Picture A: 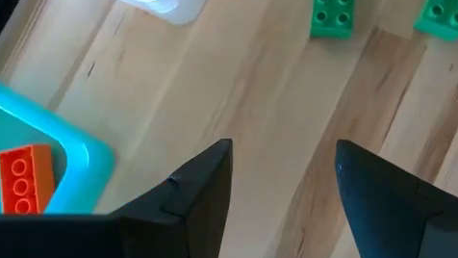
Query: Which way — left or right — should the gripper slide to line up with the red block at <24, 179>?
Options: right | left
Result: left
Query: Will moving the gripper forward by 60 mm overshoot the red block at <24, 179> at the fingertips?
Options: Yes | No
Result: No
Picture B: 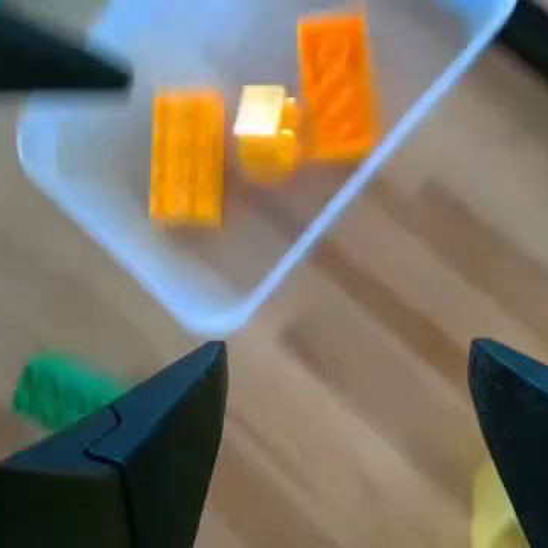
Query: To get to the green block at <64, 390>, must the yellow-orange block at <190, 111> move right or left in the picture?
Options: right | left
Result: left
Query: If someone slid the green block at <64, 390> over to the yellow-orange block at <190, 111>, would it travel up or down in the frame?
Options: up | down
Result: up
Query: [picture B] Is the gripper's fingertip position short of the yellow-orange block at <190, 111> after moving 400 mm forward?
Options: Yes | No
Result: No
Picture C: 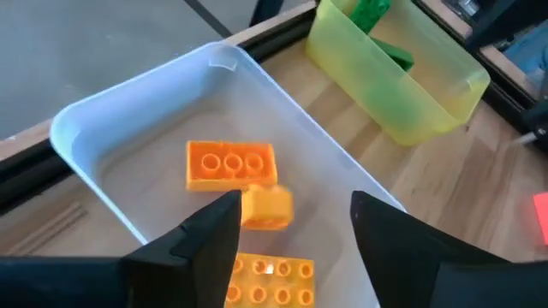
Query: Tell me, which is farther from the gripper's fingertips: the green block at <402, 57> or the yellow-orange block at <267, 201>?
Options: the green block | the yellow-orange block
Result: the green block
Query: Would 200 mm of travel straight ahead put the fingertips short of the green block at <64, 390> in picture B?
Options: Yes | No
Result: No
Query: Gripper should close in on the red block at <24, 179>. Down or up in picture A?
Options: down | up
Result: down
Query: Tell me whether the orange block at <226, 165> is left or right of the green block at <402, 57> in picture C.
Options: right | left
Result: left
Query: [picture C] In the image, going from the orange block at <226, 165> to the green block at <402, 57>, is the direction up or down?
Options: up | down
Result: up
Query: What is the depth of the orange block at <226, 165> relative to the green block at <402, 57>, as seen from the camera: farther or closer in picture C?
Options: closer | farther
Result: closer
